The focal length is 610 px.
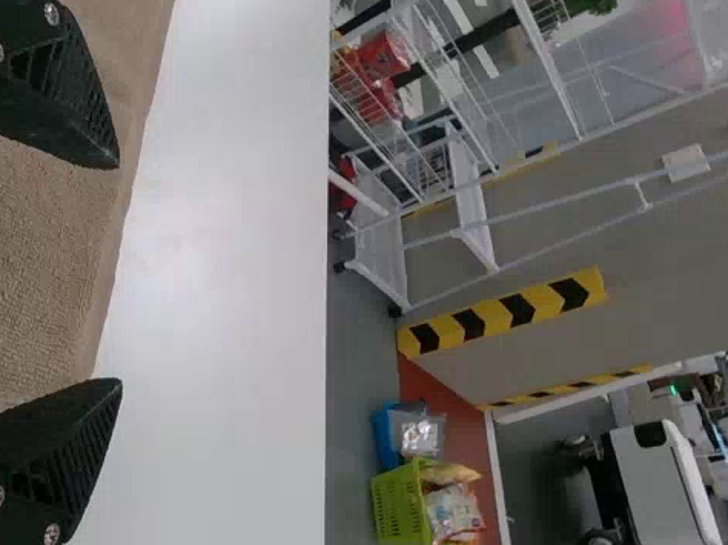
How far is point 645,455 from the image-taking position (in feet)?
12.044

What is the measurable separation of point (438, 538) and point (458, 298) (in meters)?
0.921

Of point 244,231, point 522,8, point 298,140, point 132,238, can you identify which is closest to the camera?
point 132,238

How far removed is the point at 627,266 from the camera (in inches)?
80.28

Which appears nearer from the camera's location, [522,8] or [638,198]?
[522,8]

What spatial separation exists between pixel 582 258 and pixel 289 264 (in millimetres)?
1884

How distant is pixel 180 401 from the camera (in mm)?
308

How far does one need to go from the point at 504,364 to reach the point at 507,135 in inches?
37.01

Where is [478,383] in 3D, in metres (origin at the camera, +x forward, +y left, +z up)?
(2.656, -0.495, -0.482)

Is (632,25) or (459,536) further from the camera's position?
(632,25)

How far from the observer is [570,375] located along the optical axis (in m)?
2.609

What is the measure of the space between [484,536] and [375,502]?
2.875 feet

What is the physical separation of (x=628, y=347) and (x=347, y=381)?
117.0 centimetres

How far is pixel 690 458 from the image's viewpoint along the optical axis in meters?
3.687

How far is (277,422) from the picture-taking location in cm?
36.7

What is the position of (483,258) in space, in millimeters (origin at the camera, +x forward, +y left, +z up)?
(2138, -414, 49)

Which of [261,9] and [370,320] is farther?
[370,320]

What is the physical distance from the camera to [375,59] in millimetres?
1672

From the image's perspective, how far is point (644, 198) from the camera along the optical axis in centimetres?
197.0

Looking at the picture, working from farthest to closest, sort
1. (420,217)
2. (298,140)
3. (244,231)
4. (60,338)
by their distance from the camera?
(420,217)
(298,140)
(244,231)
(60,338)

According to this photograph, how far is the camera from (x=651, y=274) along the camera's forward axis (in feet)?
6.532

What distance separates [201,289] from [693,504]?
3938mm

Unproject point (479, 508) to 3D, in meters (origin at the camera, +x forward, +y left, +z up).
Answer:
(2.586, -0.491, -1.008)
